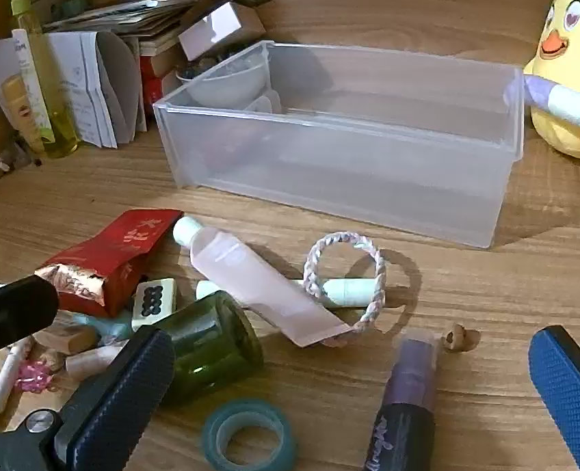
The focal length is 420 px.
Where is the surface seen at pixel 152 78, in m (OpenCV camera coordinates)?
(-0.156, -0.169, 0.428)

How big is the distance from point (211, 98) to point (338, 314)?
22.5cm

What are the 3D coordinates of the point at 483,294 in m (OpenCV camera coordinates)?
(0.111, 0.036, 0.225)

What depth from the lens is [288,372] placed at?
0.681 feet

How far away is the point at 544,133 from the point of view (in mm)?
305

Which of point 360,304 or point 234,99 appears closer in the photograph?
point 360,304

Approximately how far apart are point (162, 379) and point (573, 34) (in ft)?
1.15

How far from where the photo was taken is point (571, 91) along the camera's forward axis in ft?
0.81

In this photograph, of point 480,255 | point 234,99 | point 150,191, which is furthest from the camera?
point 234,99

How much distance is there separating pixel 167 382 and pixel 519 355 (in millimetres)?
174

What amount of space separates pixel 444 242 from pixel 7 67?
0.52 m

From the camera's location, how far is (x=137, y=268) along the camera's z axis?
10.15 inches

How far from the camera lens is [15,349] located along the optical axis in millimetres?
218

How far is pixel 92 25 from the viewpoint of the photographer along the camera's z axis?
14.77 inches

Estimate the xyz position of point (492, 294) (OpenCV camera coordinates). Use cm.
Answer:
(11.7, 3.6, 22.4)

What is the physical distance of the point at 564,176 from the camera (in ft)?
0.98

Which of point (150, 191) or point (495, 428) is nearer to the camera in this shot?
point (495, 428)

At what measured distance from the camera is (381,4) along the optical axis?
15.70 inches

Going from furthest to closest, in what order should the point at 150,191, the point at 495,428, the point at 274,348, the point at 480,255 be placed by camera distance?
1. the point at 150,191
2. the point at 480,255
3. the point at 274,348
4. the point at 495,428

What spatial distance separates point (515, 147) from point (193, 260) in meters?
0.20

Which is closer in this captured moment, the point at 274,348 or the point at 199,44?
the point at 274,348

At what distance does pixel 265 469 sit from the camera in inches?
6.14

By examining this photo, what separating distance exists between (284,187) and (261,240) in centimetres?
4.2
